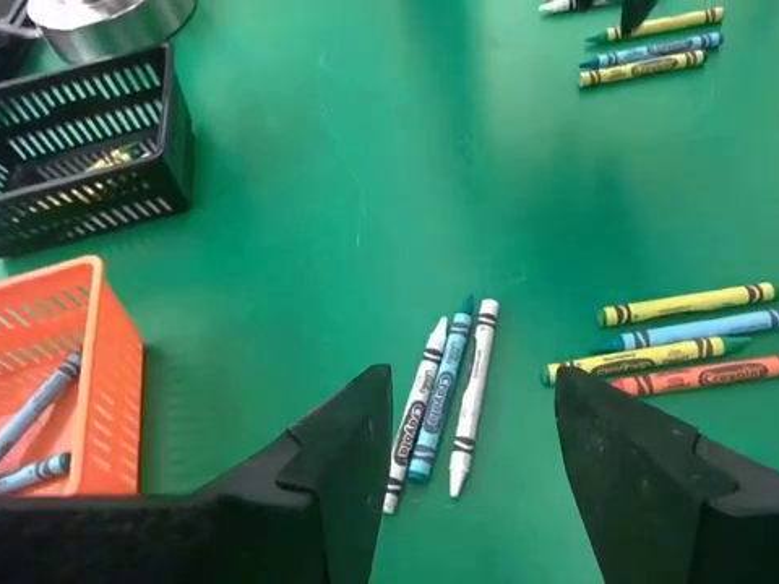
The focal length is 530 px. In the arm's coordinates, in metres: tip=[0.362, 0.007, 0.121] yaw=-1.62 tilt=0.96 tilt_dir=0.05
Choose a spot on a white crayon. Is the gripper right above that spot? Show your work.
White crayon: at (414, 411)
Where the gripper would land: (497, 517)
Gap right in the image: about -0.033 m
Gap up in the image: about 0.042 m
Image right, in the arm's axes = (cos(yaw), sin(yaw)) = (cos(-1.62), sin(-1.62)) = (-0.049, -0.999)
Image up, in the arm's axes = (-sin(yaw), cos(yaw)) = (0.999, -0.049)
Move = gap right * image right + gap up * image up = -0.033 * (-0.049, -0.999) + 0.042 * (0.999, -0.049) = (0.044, 0.031) m
Target = tip + move = (0.362, 0.007) + (0.044, 0.031) = (0.406, 0.038) m
Length of the move = sqrt(0.044^2 + 0.031^2) = 0.054 m
Lined up (within 0.02 m)? 0.054 >= 0.02, so no
